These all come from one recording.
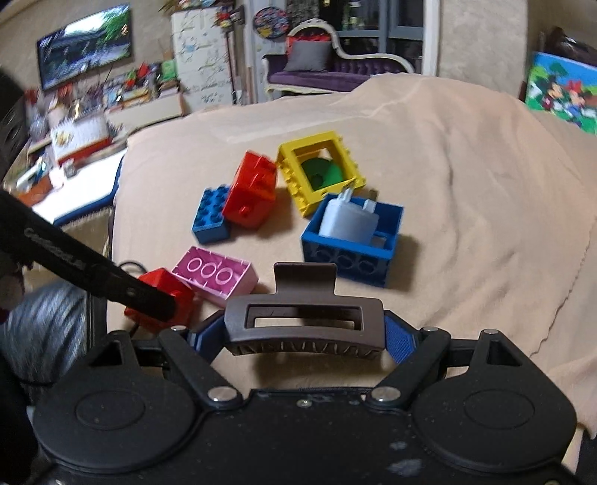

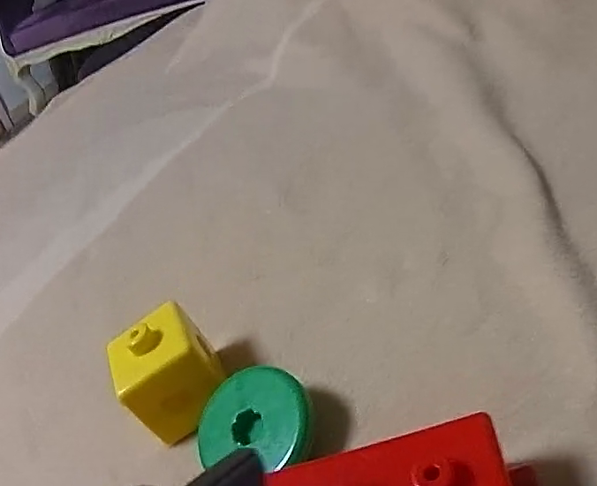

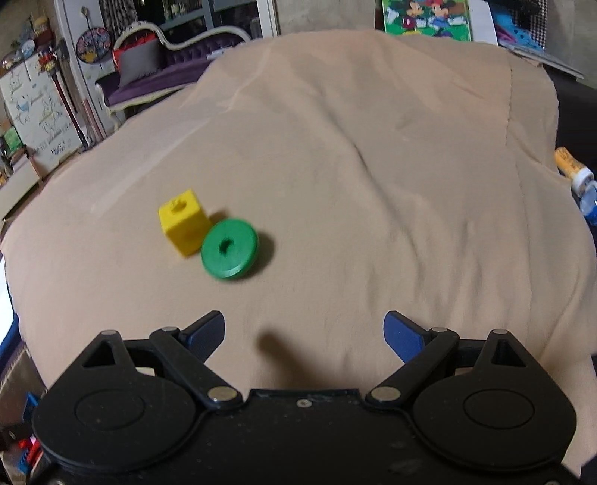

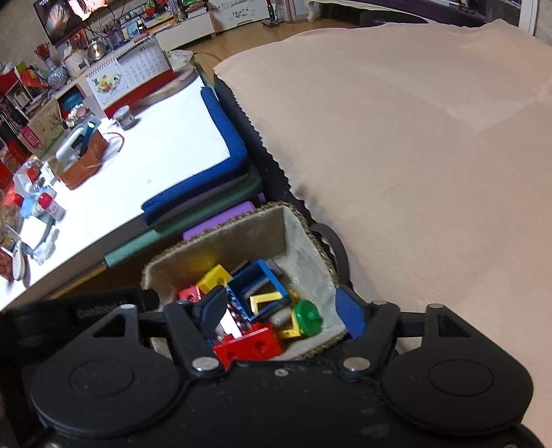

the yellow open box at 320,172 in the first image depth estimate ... 25 centimeters.
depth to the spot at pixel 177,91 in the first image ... 228 centimeters.
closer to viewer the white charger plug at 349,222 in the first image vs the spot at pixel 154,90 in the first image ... The white charger plug at 349,222 in the first image.
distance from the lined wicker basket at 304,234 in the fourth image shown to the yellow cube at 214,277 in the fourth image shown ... 13 centimeters.
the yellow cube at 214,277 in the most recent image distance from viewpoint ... 32 centimeters.
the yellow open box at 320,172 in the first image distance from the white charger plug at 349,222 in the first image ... 8 centimeters.
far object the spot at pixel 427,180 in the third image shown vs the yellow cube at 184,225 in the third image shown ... The spot at pixel 427,180 in the third image shown.
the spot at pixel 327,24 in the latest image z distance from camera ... 171 centimeters.
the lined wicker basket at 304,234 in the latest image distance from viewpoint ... 30 centimeters.
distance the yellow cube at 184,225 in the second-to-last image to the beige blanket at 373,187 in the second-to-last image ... 17 centimeters.
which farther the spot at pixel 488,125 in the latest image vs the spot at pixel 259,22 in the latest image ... The spot at pixel 259,22 in the latest image.
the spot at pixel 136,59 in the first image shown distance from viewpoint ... 212 centimeters.
